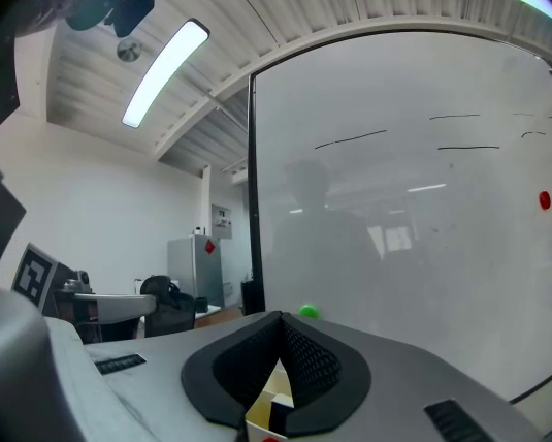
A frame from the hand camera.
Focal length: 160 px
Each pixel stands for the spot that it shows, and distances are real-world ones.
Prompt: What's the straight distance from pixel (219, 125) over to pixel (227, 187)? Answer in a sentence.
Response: The distance is about 1.43 m.

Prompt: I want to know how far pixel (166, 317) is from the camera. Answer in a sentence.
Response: Pixel (166, 317) sits about 0.73 m away.

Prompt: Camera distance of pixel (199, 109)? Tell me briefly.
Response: Around 1.60 m.

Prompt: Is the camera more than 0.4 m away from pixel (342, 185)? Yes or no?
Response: no

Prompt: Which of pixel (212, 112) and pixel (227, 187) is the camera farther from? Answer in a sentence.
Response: That's pixel (227, 187).

